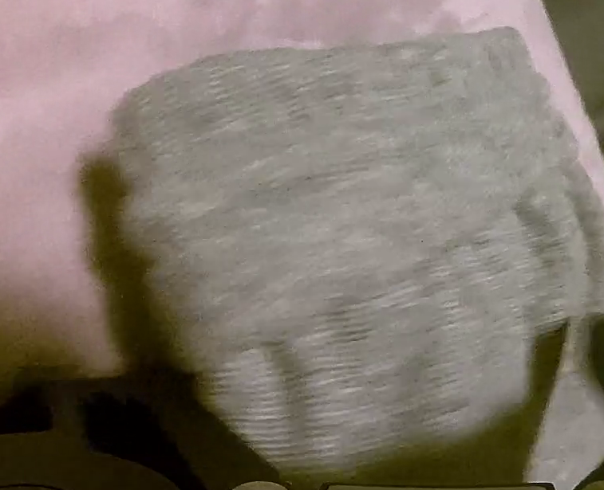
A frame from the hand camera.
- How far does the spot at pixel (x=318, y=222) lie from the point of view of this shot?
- 109 millimeters
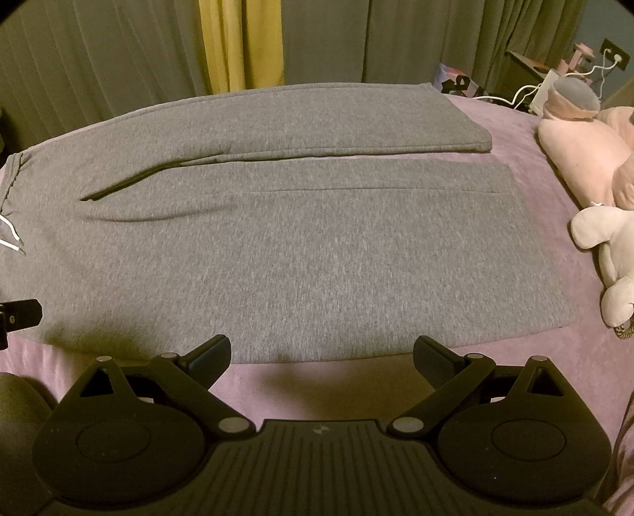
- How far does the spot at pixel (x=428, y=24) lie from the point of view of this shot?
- 863 millimeters
